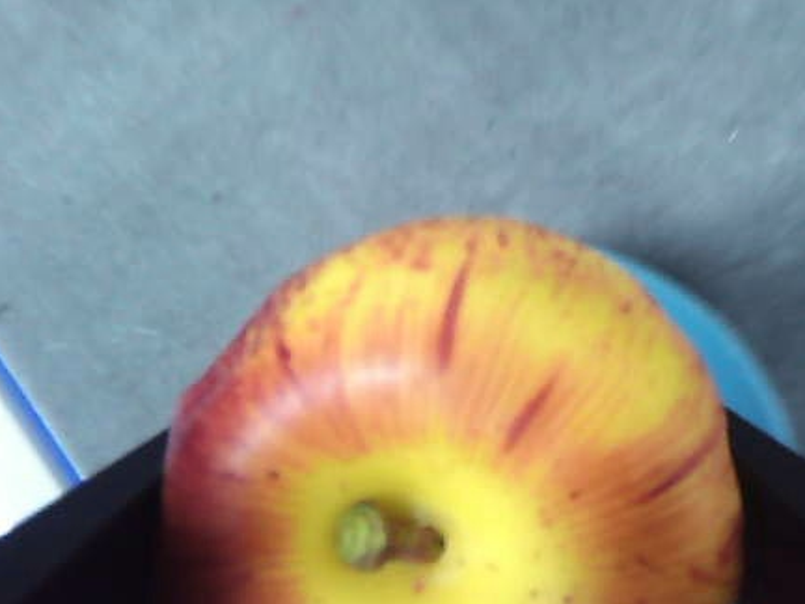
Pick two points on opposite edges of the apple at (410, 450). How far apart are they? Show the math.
Real size ≈ 6.2 cm
Edge pixels: (168, 450), (729, 450)
Size in pixels = 729 − 168 = 561 px
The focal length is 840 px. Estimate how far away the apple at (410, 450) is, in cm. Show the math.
Depth = focal length × real size / size in pixels = 840 × 6.2 / 561 = 9.3 cm
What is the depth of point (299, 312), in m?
0.09
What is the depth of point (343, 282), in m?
0.09
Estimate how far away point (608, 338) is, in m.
0.09
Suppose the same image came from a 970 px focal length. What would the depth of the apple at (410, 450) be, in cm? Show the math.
Depth = focal length × real size / size in pixels = 970 × 6.2 / 561 = 10.7 cm
